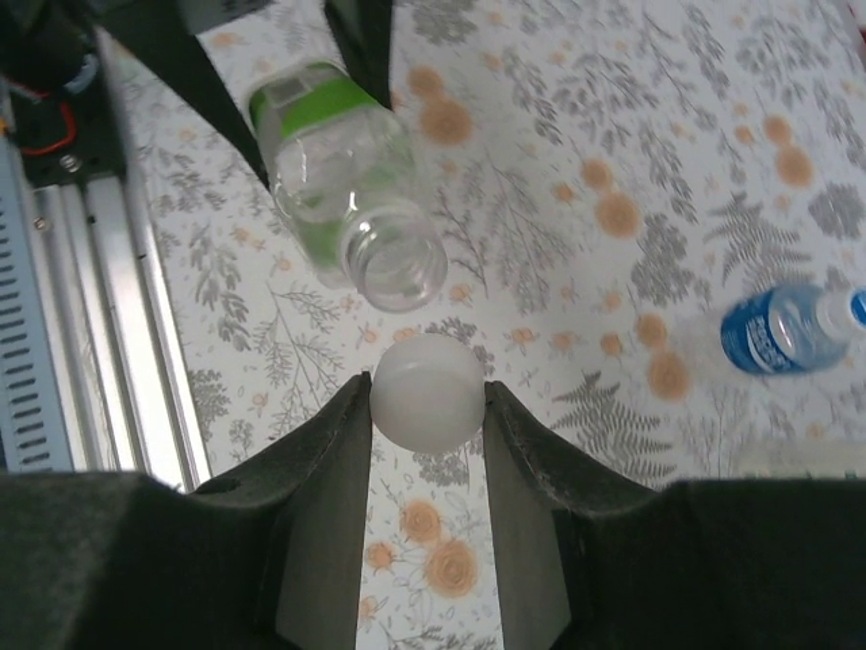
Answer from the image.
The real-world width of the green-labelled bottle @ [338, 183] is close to 5.0 centimeters.
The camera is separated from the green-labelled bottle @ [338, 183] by 18.0 centimeters.
